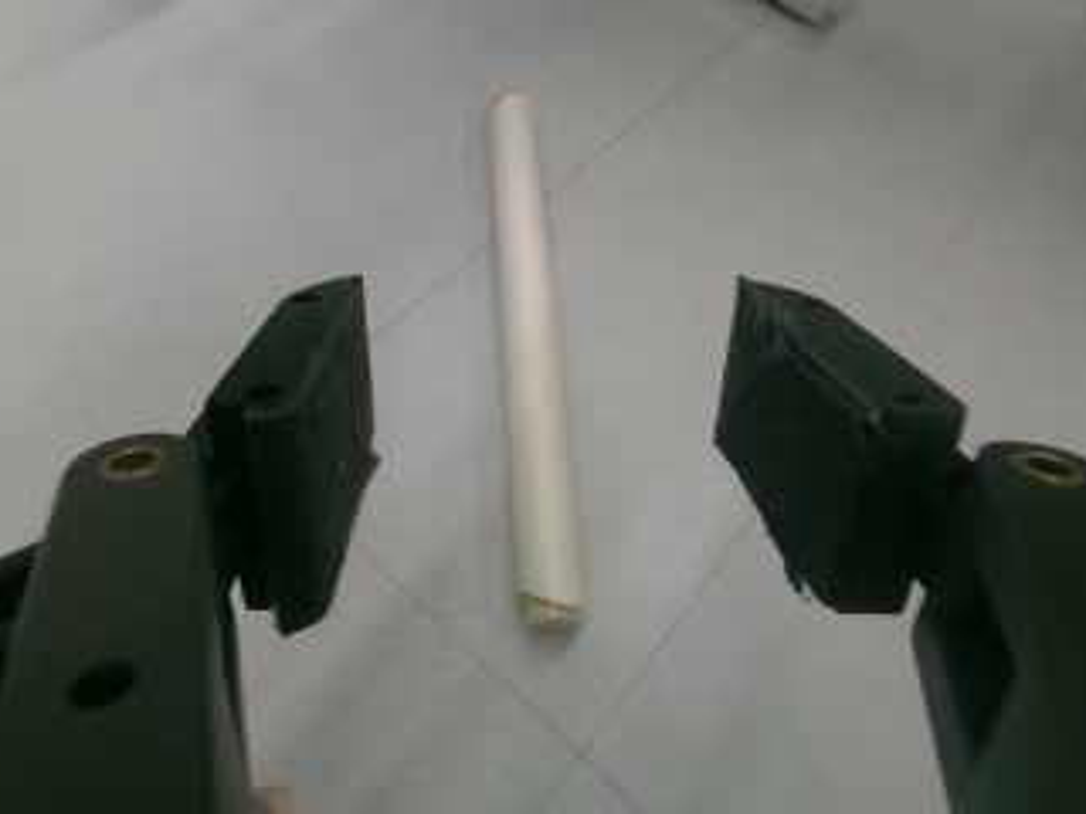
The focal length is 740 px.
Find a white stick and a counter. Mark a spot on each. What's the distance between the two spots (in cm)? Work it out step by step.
White stick: at (531, 357), depth ≈ 16.9 cm
Counter: at (35, 201), depth ≈ 18.4 cm
Difference across the image ≈ 13.1 cm
Depth difference = 18.4 − 16.9 = 1.5 cm
Distance = √(difference across the image² + depth difference²) = √(13.1² + 1.5²) = 13.2 cm
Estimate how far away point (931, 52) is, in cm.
24.3
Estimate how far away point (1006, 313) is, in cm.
19.0
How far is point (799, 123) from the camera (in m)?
0.220
